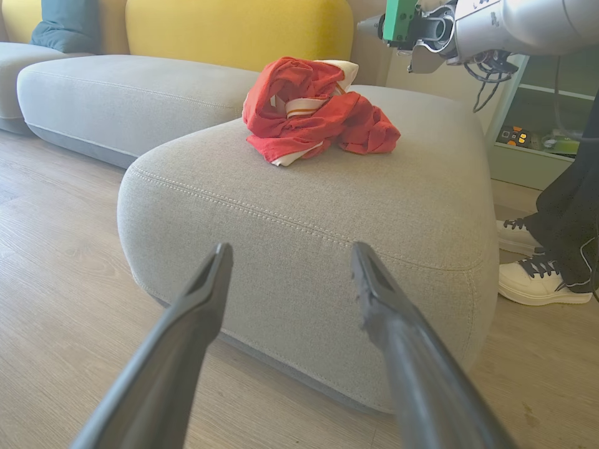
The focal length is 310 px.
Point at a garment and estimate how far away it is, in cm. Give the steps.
Pixel: (303, 114)
Edges: (312, 61), (324, 150)
Span in pixels = √((324 − 312)² + (150 − 61)²) = 90 px
Actual span ≈ 12.4 cm
Depth = focal length × actual span ÷ span in pixels = 310 × 12.4 ÷ 90 = 42.7 cm
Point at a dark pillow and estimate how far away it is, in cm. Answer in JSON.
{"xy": [67, 28], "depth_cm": 146.9}
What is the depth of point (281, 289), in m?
0.382
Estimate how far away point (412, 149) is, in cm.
51.5
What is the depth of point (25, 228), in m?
0.848
